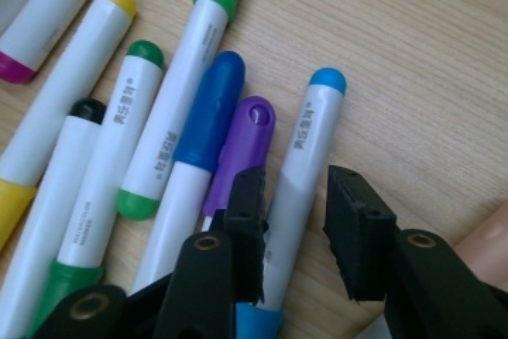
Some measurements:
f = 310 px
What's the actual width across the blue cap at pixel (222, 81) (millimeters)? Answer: Probably around 15 millimeters.
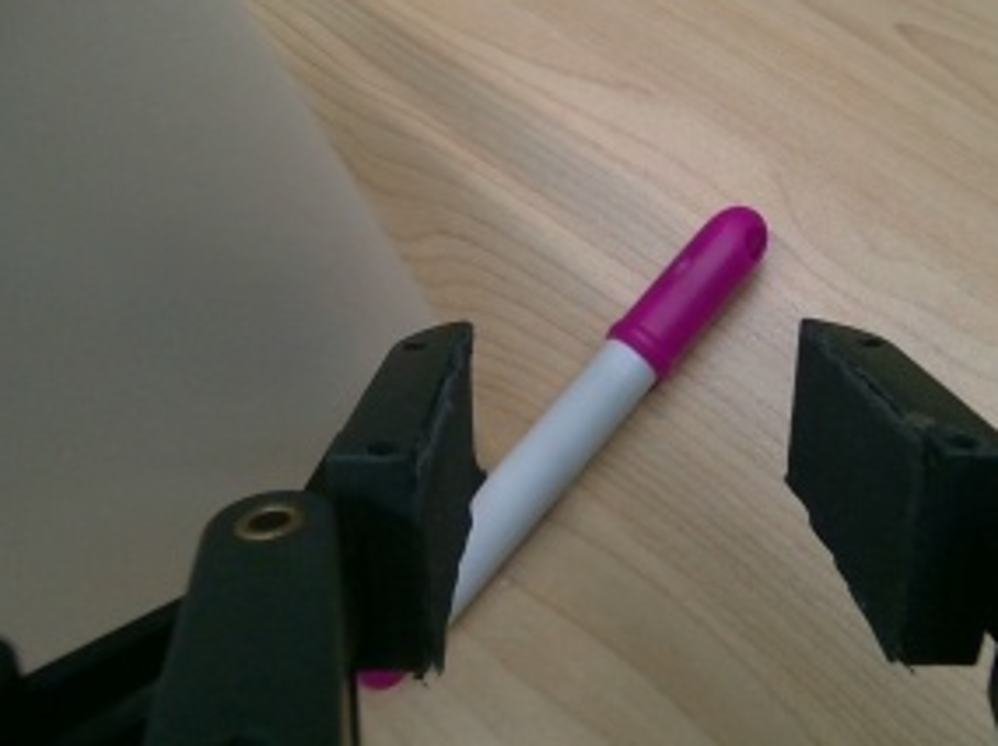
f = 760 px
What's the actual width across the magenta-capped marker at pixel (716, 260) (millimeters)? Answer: Probably around 15 millimeters.
